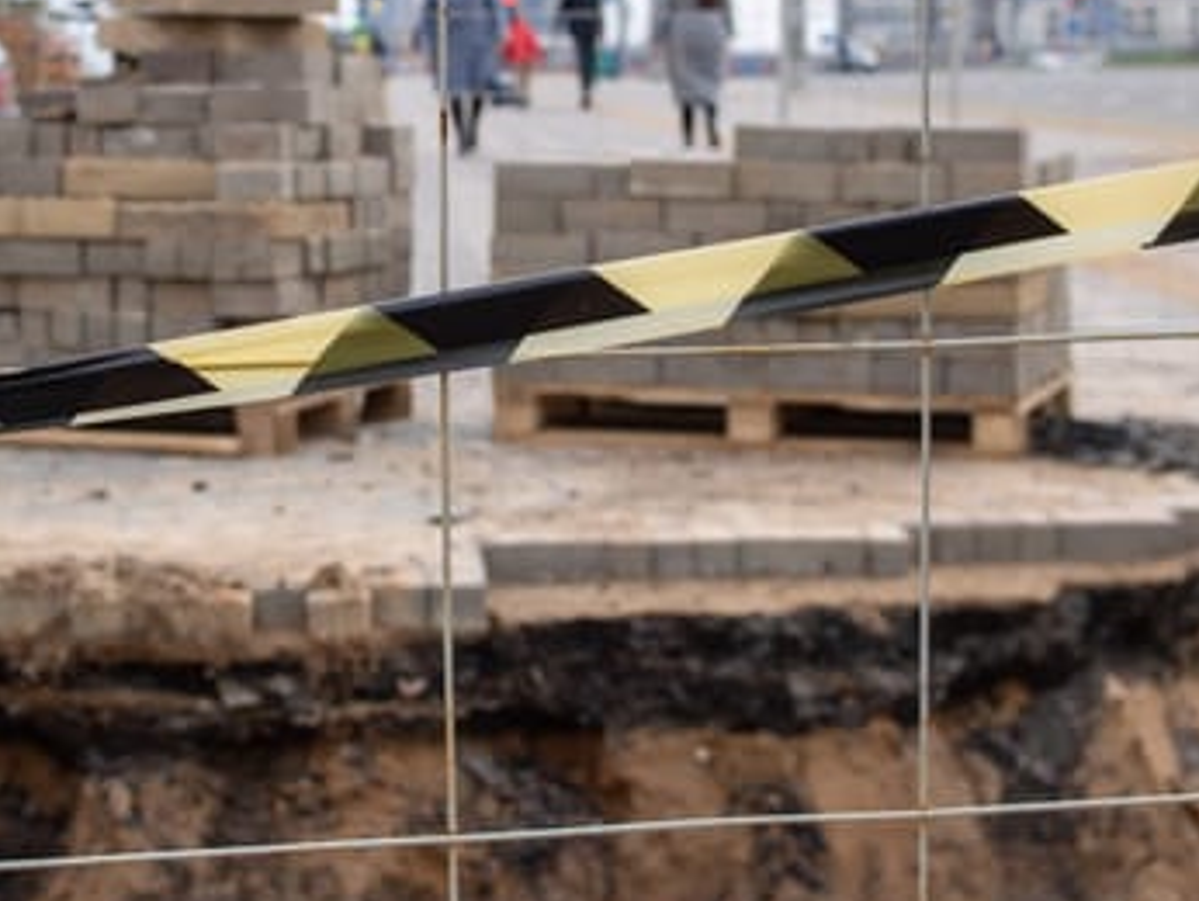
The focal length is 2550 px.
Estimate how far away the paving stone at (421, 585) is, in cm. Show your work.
Endpoints: (374, 587), (488, 587)
Physical size ≈ 31.8 cm
Size in the image = 488 - 374 = 114 px
Depth = focal length × physical size / size in the image = 2550 × 31.8 / 114 = 711.3 cm
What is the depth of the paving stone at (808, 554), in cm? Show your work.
Endpoints: (739, 557), (864, 555)
Physical size ≈ 36.0 cm
Size in the image = √((864 - 739)² + (557 - 555)²) = 125 px
Depth = focal length × physical size / size in the image = 2550 × 36.0 / 125 = 734.4 cm
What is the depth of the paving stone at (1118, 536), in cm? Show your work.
Endpoints: (1057, 540), (1180, 538)
Physical size ≈ 36.4 cm
Size in the image = √((1180 - 1057)² + (540 - 538)²) = 123 px
Depth = focal length × physical size / size in the image = 2550 × 36.4 / 123 = 754.6 cm
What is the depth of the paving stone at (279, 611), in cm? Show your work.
Endpoints: (251, 608), (307, 608)
Physical size ≈ 15.6 cm
Size in the image = 307 - 251 = 56 px
Depth = focal length × physical size / size in the image = 2550 × 15.6 / 56 = 710.4 cm
